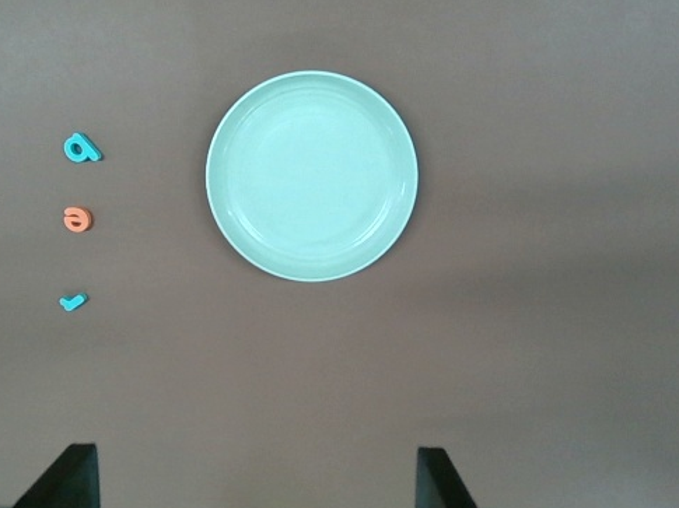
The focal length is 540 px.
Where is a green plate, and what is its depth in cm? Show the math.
Location: (233, 227)
Edges: (206, 177), (417, 177)
Size in pixels = 417 - 206 = 211 px
Real size ≈ 19.8 cm
Depth = focal length · real size / size in pixels = 540 · 19.8 / 211 = 50.7 cm
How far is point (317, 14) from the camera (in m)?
0.487
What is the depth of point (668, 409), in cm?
59.8
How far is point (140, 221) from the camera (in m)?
0.550
